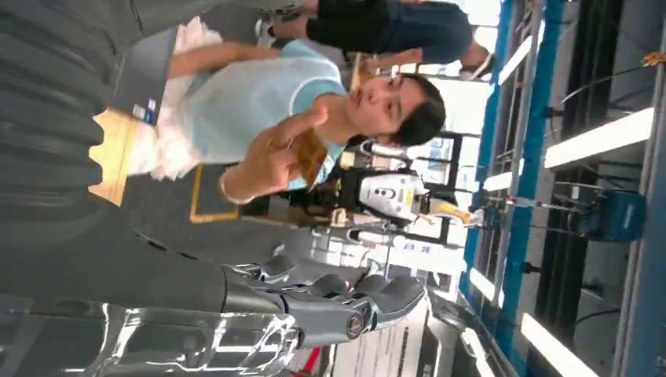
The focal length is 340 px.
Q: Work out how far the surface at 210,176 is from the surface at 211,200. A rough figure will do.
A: roughly 18 centimetres
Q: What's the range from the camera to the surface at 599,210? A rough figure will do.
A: roughly 159 centimetres
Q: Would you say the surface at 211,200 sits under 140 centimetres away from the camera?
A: no
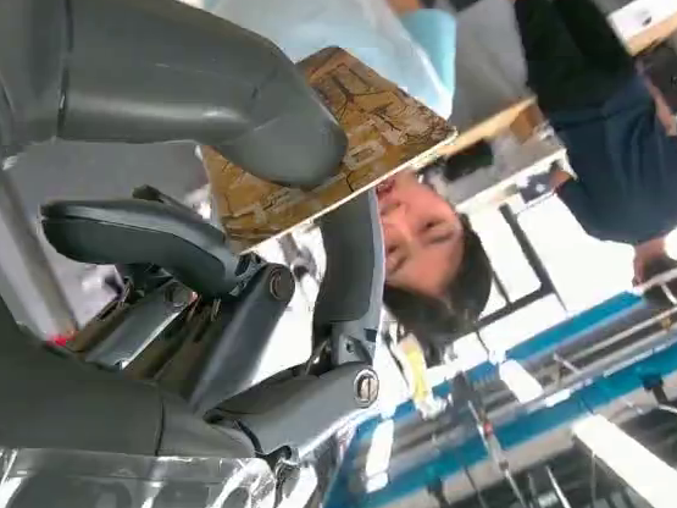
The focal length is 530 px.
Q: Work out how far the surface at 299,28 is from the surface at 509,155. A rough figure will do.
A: roughly 233 centimetres
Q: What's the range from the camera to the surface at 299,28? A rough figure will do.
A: roughly 80 centimetres
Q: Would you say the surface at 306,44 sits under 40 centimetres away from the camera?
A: no
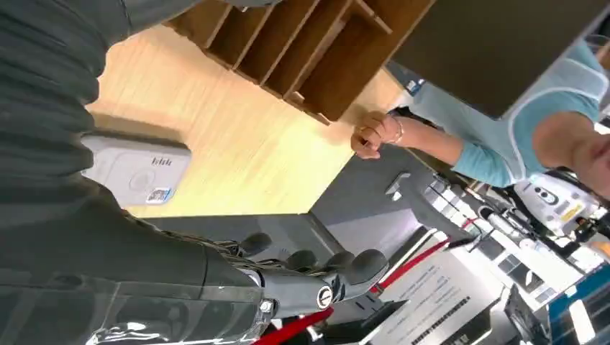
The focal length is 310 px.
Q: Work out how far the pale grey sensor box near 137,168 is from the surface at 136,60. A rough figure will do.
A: roughly 11 centimetres
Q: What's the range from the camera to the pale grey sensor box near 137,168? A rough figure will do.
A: roughly 33 centimetres
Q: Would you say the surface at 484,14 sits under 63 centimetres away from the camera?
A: yes
